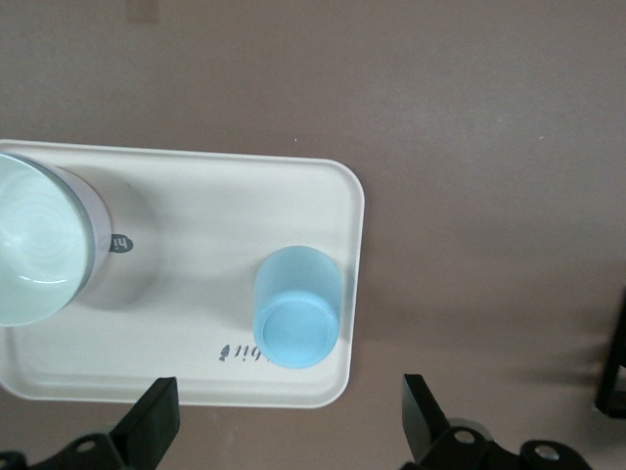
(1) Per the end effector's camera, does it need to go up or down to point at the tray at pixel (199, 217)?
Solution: Up.
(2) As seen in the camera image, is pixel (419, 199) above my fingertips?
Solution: Yes.
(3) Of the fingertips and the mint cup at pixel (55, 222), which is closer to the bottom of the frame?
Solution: The fingertips.
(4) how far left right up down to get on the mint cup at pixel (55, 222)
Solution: Left: 18.7 cm, then up: 6.4 cm.
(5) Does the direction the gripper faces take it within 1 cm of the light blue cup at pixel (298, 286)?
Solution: No.
